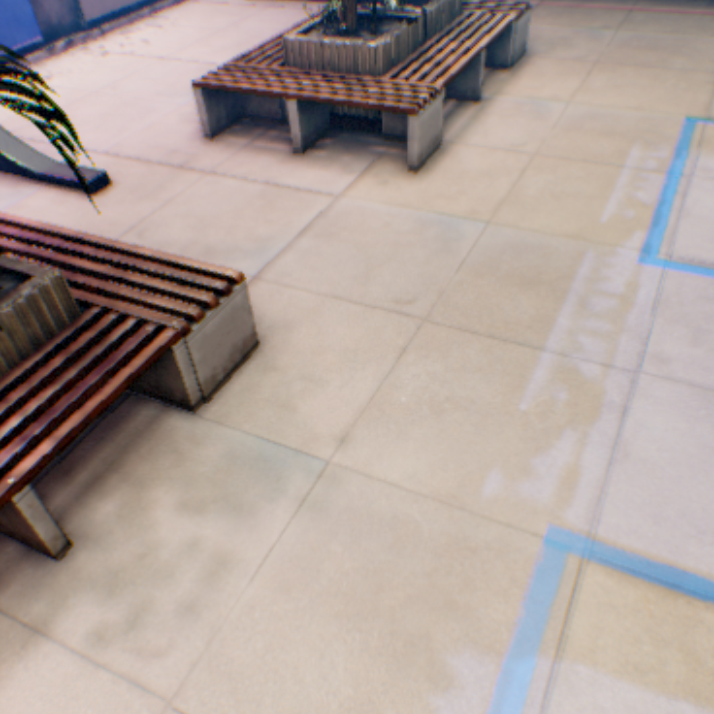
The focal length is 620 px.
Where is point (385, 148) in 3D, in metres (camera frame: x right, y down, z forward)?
(0.31, -2.22, 6.98)

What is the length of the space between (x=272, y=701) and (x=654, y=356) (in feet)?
10.6

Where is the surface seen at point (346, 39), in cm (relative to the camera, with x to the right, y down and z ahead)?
(-11, -337, 706)

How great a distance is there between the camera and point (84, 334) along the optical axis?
3.69m

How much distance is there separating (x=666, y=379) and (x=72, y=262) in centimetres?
403

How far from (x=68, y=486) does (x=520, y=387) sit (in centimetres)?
285

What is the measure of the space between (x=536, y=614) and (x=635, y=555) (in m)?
0.63

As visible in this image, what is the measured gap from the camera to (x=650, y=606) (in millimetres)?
2843

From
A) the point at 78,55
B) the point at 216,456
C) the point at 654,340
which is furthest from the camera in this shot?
the point at 78,55

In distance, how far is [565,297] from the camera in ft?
15.6

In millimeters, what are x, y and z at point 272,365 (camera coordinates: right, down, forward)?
(-585, 82, 4331)

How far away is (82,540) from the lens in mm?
3309

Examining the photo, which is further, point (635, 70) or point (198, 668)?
point (635, 70)

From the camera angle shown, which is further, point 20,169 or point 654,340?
point 20,169

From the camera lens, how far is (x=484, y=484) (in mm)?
3450

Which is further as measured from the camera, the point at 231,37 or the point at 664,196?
the point at 231,37

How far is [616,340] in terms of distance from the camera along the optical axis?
433cm

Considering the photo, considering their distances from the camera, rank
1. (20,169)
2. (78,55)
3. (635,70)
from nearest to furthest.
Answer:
(20,169)
(635,70)
(78,55)

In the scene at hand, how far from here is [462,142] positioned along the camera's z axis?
22.9ft

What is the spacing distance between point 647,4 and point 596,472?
10103 mm

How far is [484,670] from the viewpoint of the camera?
266cm

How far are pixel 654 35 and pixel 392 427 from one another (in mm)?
8523

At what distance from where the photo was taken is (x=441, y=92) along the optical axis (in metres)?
6.54
